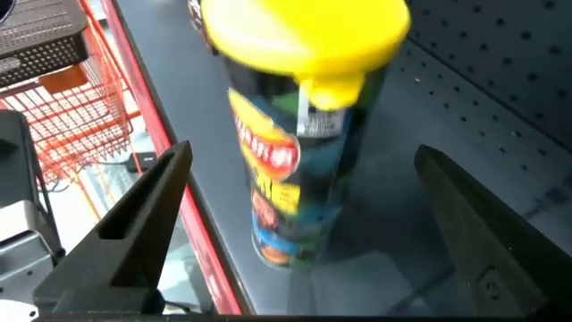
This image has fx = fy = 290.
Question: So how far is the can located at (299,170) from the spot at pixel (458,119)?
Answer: about 291 mm

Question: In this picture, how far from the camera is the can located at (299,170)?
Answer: about 125 mm

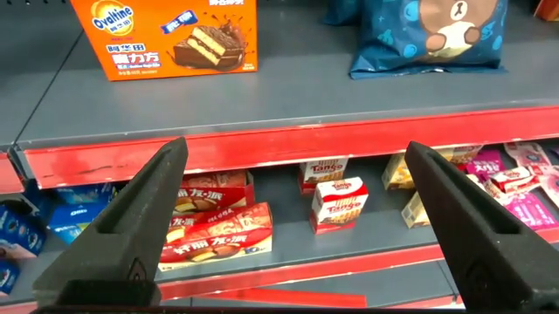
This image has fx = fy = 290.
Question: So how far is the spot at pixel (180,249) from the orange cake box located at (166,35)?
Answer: about 375 mm

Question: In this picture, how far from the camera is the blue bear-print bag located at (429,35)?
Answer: about 304 mm

